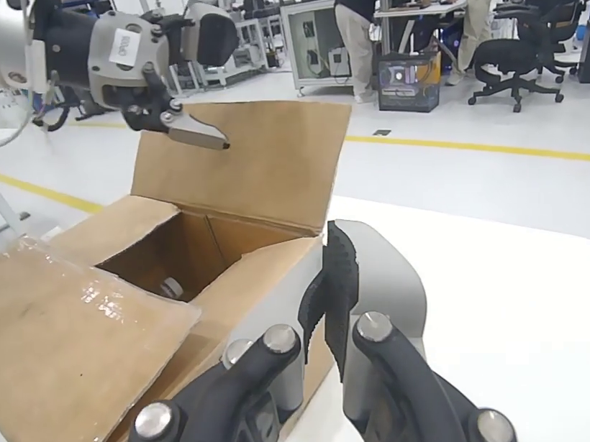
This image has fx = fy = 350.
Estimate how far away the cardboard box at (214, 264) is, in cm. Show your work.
Real span ≈ 29.5 cm
Endpoints: (4, 436), (336, 165)
Span in the image = √((336 − 4)² + (436 − 165)²) = 429 px
Depth = focal length × real span ÷ span in the image = 350 × 29.5 ÷ 429 = 24.1 cm
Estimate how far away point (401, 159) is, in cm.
220.3
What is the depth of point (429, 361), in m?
0.37
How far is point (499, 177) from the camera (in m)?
1.86
